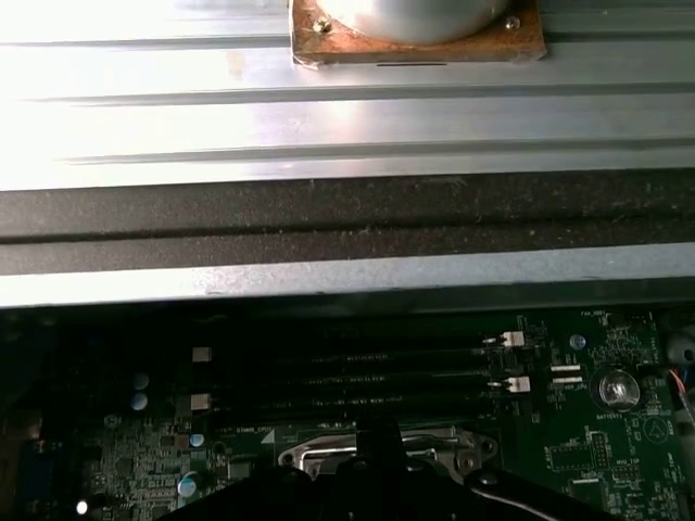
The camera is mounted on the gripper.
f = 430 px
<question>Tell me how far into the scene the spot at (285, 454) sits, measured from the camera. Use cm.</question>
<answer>19.8 cm</answer>
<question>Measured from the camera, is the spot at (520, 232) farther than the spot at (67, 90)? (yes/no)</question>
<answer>no</answer>
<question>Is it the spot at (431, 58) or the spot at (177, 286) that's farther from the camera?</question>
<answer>the spot at (431, 58)</answer>
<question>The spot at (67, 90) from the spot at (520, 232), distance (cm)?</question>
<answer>28.8 cm</answer>
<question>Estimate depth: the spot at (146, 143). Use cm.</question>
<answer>25.0 cm</answer>
